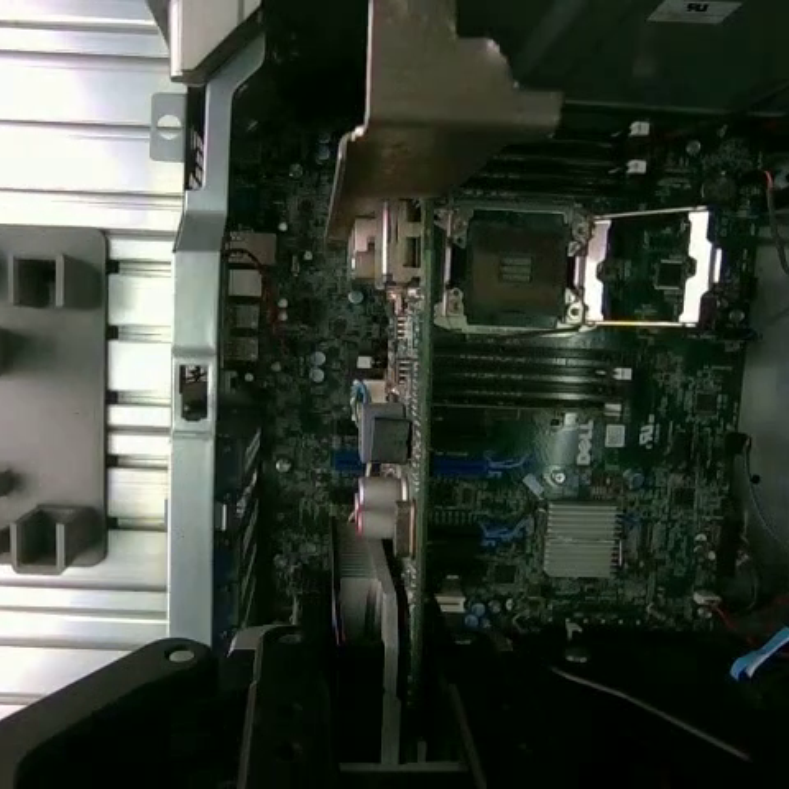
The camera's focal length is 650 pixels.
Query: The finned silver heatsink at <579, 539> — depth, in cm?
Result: about 38.7cm
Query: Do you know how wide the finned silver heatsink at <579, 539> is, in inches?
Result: about 1.7in
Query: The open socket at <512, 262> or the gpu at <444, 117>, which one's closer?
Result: the gpu
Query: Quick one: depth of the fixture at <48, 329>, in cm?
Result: about 38.7cm
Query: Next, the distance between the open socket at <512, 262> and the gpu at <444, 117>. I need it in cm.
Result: about 31.0cm
